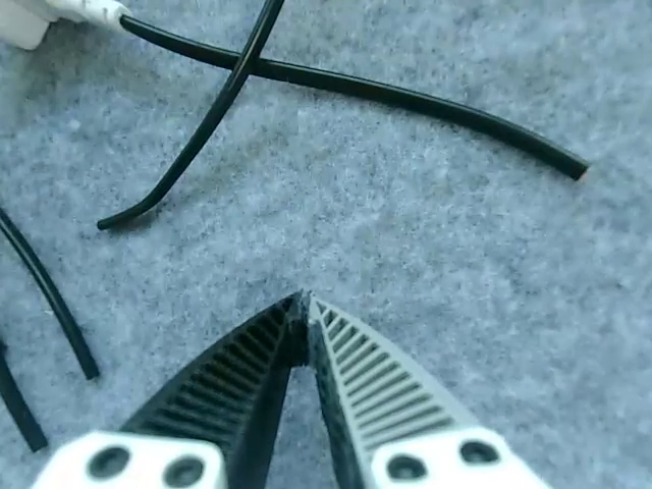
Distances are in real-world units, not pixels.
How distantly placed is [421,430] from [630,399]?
0.063m

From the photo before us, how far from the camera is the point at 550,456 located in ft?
0.373

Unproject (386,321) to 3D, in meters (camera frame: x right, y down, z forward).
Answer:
(0.016, 0.020, 0.122)

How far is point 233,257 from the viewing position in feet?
0.428

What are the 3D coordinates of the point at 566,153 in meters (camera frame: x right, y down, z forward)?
(0.058, -0.022, 0.112)

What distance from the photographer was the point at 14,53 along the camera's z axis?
5.80 inches

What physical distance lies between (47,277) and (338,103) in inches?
4.03

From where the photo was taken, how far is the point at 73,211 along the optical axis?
0.464ft

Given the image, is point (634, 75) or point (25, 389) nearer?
point (634, 75)

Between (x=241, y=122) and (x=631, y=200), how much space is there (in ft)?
0.335

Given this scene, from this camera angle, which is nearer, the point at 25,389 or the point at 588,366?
the point at 588,366

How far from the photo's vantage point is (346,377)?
0.310 feet

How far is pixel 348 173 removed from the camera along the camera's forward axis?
124 millimetres

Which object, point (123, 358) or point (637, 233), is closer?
point (637, 233)

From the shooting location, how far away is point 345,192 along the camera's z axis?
124 mm

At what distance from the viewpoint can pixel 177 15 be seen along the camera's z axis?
0.446 ft

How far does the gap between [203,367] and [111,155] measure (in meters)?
0.077

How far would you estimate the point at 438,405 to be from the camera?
0.283 feet

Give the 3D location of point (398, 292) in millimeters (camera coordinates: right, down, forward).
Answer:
(19, 12, 121)

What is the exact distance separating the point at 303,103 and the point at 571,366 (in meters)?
0.097

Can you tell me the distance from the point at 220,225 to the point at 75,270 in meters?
0.049
